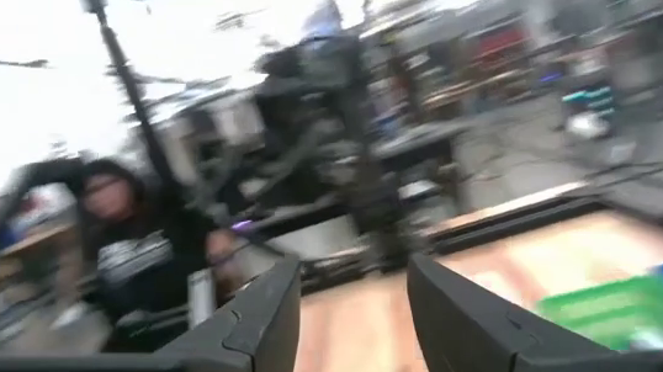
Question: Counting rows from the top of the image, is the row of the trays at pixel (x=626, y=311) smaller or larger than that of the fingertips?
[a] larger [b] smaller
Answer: a

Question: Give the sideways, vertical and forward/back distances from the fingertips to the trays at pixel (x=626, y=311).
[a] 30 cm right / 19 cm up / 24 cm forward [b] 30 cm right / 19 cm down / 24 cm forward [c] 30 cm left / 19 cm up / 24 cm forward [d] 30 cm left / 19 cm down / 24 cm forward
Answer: b

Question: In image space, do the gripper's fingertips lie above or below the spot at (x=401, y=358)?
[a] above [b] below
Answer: a

